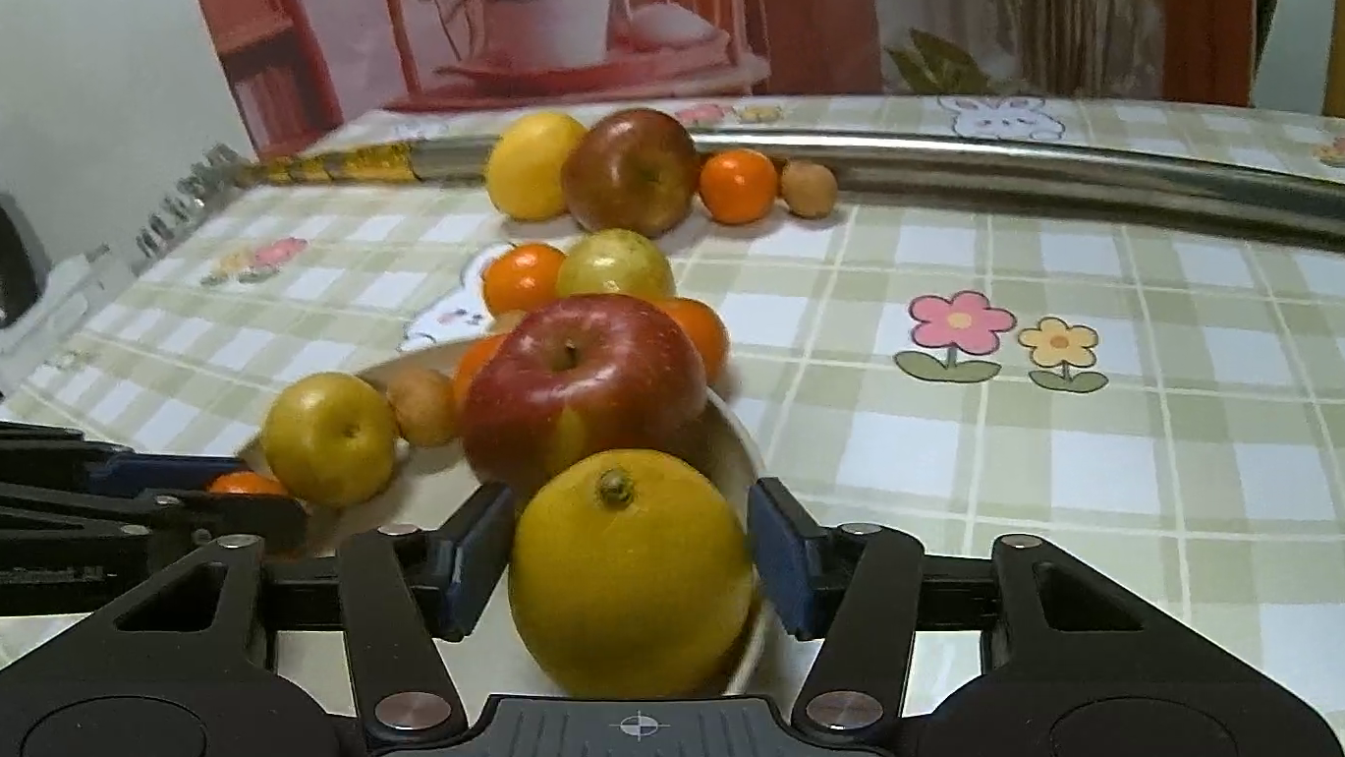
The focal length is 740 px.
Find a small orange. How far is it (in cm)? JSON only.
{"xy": [738, 184], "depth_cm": 33.6}
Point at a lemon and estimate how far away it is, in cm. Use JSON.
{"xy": [525, 161], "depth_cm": 36.9}
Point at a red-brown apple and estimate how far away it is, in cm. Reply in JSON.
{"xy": [595, 371], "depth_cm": 18.7}
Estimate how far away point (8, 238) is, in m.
1.101
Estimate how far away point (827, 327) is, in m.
0.275
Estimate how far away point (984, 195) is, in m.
0.327
